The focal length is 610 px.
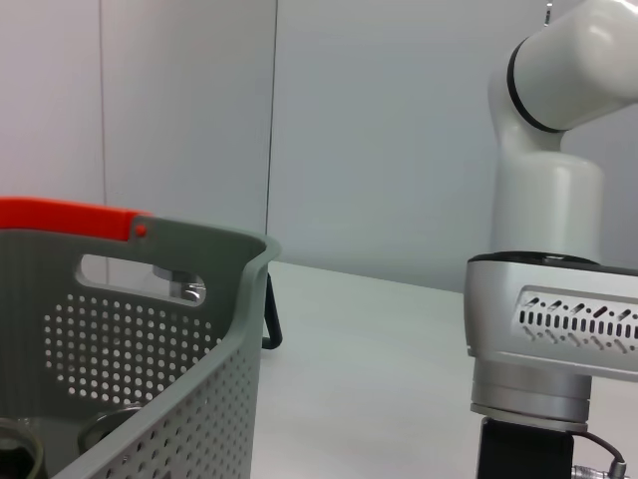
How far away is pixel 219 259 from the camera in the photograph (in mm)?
430

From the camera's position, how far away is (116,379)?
48.1 centimetres

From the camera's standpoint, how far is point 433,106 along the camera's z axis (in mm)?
892

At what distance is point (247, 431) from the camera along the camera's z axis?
0.400 metres

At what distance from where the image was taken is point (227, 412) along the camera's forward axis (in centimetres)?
35.4

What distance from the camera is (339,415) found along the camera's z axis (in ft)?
1.804

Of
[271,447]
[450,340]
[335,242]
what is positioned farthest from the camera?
[335,242]

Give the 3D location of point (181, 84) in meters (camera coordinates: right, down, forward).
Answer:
(-0.156, -0.191, 0.732)

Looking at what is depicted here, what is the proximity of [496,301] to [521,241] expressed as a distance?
0.042m

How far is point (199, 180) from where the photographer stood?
80.7 centimetres

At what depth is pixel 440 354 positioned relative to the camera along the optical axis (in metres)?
0.684

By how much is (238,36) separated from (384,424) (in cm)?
56.1

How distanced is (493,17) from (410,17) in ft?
0.376

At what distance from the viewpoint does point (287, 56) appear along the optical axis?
0.932 meters

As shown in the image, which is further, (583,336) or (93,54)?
(93,54)

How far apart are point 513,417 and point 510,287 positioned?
6.8cm

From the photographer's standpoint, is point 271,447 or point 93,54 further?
point 93,54

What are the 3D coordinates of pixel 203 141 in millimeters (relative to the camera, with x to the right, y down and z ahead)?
(-142, -134, 799)

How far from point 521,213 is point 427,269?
0.608 meters

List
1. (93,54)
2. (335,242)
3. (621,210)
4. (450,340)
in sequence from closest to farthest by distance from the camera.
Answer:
(93,54)
(450,340)
(621,210)
(335,242)

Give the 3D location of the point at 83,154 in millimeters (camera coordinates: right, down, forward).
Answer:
(-221, -87, 592)

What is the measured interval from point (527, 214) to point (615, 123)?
0.585 meters

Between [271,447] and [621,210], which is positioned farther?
[621,210]
